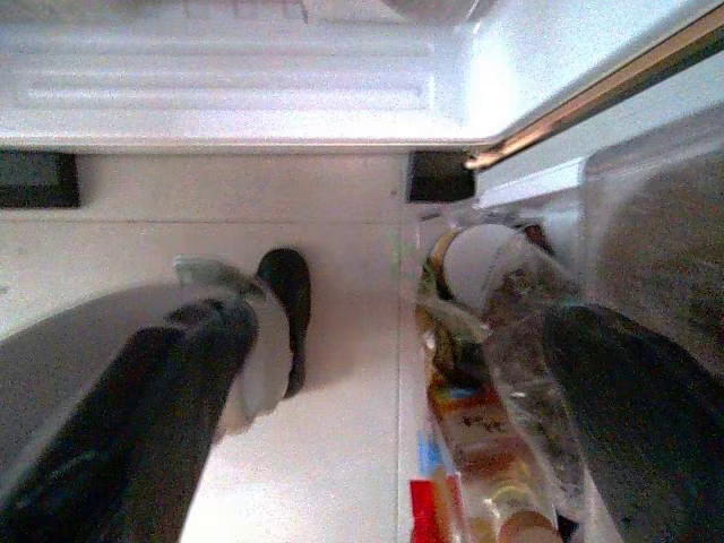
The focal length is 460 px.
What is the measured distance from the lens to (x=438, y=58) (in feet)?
1.631

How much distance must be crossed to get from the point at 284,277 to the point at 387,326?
15.6 cm

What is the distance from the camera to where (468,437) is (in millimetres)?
367

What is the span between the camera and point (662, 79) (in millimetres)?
202

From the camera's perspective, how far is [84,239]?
2.016 feet

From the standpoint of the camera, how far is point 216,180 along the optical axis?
0.611 meters

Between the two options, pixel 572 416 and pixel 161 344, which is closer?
pixel 161 344

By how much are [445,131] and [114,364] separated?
19.37 inches

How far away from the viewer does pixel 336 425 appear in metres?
0.641

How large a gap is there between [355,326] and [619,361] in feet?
1.862

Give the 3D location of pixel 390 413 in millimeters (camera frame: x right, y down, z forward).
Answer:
(40, 206, 641)

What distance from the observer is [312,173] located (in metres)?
0.619

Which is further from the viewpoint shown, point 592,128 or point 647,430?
point 592,128

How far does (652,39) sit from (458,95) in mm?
317

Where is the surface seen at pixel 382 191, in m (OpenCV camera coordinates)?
(0.028, -0.102, 0.630)

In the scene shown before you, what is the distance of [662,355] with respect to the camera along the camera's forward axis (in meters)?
0.071

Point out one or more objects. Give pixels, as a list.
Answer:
- door shelf (635, 214)

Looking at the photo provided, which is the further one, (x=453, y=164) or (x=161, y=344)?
(x=453, y=164)
